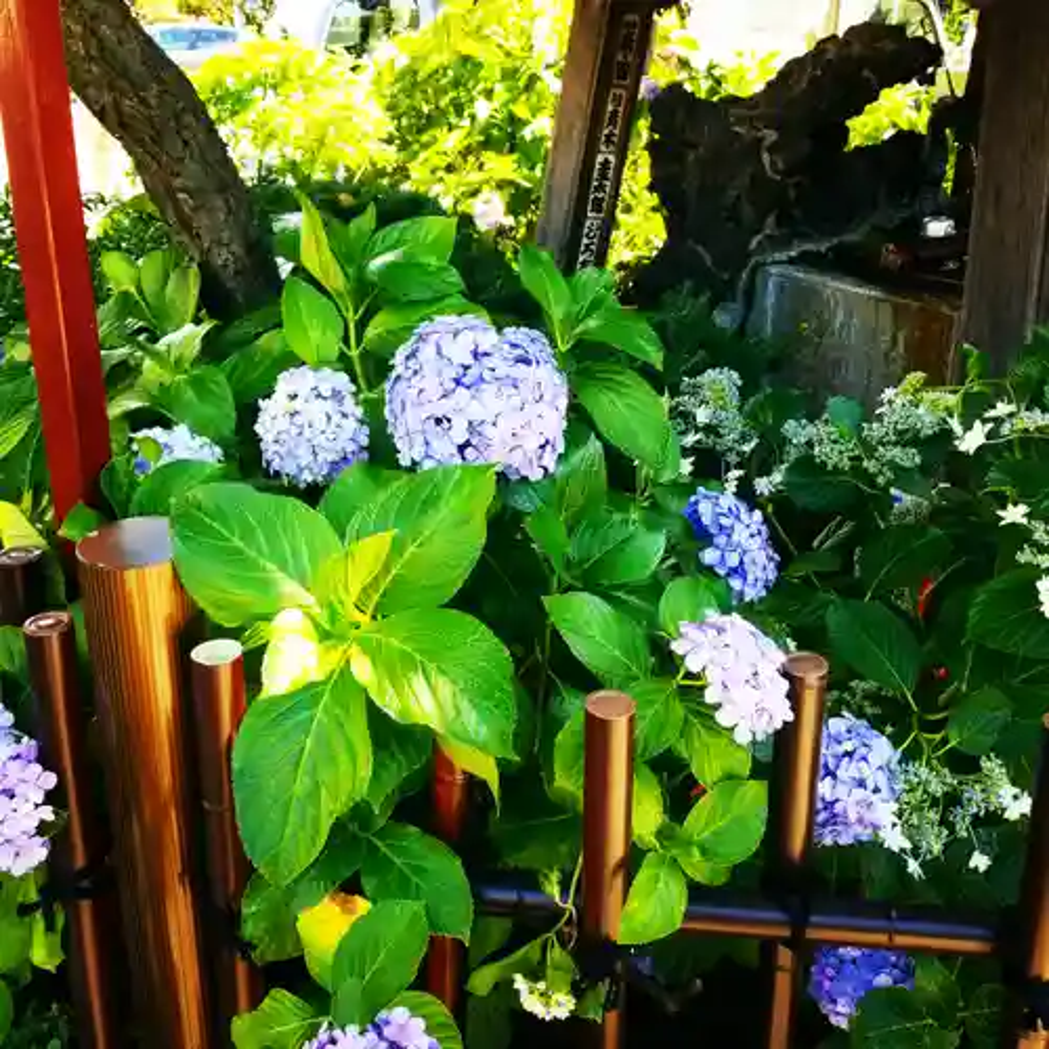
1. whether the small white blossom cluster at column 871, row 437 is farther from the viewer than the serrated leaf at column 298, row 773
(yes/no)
Yes.
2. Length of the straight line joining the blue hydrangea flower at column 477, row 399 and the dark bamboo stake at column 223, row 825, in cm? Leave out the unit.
39.5
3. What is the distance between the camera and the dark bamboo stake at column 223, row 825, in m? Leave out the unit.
1.528
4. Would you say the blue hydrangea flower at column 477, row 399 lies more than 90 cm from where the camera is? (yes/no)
Yes.
